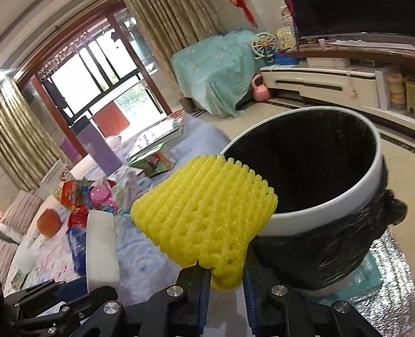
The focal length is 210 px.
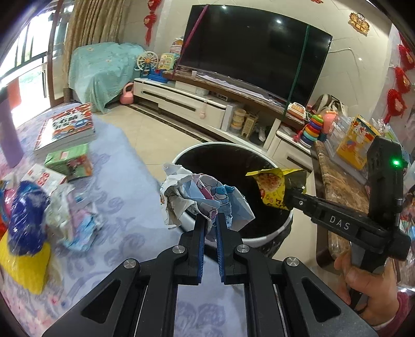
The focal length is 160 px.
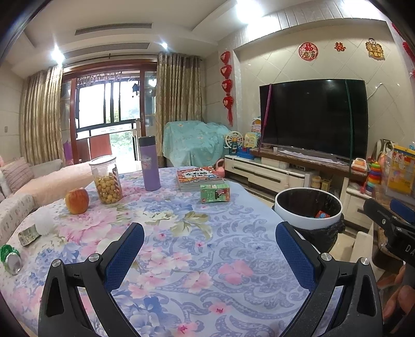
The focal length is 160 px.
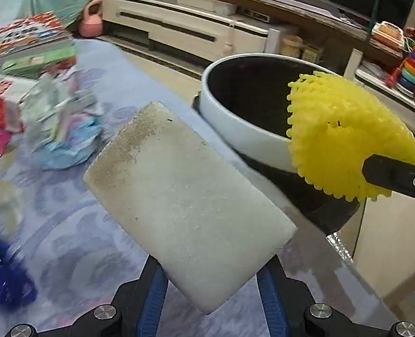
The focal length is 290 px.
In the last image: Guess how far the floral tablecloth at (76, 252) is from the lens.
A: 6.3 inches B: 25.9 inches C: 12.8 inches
A
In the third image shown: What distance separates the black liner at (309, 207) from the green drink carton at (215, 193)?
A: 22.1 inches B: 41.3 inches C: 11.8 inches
C
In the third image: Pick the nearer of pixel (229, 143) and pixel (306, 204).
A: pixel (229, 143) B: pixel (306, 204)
B
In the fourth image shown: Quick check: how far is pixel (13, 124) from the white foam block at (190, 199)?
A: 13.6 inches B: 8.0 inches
B
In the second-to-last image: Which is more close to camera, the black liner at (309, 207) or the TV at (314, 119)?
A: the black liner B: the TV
A
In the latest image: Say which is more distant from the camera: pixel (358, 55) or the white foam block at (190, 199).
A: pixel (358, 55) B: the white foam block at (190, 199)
A
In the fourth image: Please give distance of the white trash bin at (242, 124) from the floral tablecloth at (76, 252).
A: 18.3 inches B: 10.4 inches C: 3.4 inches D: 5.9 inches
D
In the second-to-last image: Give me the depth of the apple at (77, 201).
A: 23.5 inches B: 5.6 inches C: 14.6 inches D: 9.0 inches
C
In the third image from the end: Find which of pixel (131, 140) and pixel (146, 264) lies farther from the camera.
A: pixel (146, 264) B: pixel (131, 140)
B
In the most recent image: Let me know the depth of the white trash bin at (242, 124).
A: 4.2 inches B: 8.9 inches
B
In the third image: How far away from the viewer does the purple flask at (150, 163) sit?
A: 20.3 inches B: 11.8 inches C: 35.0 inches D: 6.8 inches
A
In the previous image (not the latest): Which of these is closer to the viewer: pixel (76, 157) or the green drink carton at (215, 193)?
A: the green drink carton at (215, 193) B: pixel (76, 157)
A
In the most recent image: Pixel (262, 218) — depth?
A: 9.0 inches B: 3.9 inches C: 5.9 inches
B
